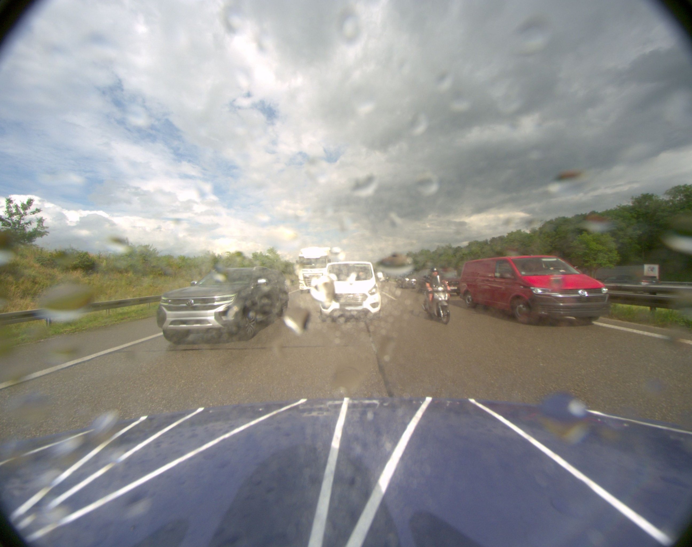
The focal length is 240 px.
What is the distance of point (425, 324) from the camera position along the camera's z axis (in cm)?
740

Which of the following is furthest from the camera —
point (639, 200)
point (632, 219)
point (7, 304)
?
point (639, 200)

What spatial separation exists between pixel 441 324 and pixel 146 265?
2321 centimetres

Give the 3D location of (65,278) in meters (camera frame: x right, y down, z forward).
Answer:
(-16.25, 0.13, 14.01)

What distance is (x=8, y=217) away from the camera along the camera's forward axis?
14.7 m

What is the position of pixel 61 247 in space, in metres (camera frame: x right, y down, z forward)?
(-19.14, -1.93, 16.25)

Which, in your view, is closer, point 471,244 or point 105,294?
point 105,294

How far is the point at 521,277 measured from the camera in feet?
22.2

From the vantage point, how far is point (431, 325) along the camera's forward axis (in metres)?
7.44

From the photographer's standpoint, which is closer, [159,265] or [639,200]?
[159,265]

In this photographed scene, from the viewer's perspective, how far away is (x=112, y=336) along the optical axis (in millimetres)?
7294

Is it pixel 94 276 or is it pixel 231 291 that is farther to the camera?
pixel 94 276

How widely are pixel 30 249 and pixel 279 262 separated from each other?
4812 cm

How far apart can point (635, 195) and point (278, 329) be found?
10454 centimetres

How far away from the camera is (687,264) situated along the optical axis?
55239 mm

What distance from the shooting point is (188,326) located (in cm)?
500

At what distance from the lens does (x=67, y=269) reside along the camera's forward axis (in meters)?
15.3

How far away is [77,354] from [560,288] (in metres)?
11.5

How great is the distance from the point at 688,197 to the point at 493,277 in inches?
3335

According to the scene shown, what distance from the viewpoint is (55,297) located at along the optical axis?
12.0 metres

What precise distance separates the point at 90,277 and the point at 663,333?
1038 inches

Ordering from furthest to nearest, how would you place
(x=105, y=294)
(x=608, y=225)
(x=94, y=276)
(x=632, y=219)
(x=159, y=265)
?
(x=632, y=219)
(x=608, y=225)
(x=159, y=265)
(x=94, y=276)
(x=105, y=294)

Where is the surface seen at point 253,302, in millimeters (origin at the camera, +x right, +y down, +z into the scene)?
(-2382, 660, 6158)
